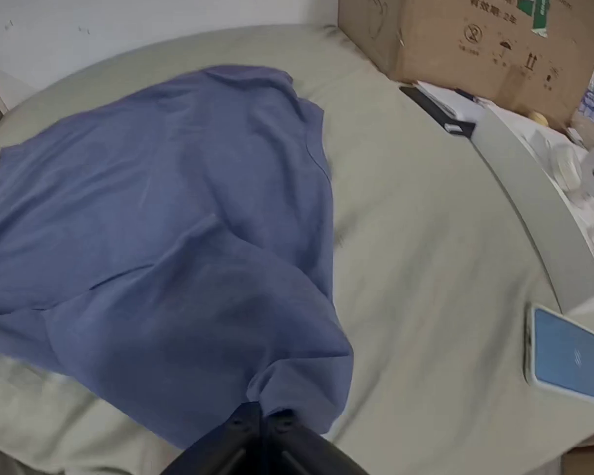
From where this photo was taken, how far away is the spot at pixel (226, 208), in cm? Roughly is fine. around 23 cm
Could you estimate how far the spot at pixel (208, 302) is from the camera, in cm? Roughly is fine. around 17 cm
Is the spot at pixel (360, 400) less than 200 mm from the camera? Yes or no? yes
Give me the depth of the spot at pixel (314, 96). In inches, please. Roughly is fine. around 15 in
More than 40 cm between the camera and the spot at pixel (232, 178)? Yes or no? no
